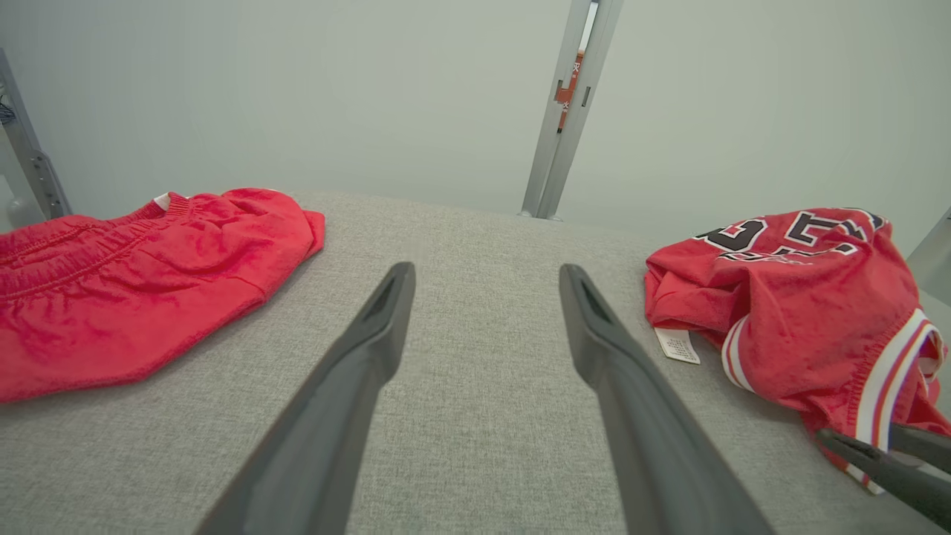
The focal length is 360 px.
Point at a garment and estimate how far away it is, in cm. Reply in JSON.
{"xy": [787, 284], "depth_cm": 22.3}
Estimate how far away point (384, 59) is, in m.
0.614
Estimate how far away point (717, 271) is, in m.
0.256
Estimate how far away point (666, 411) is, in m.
0.061
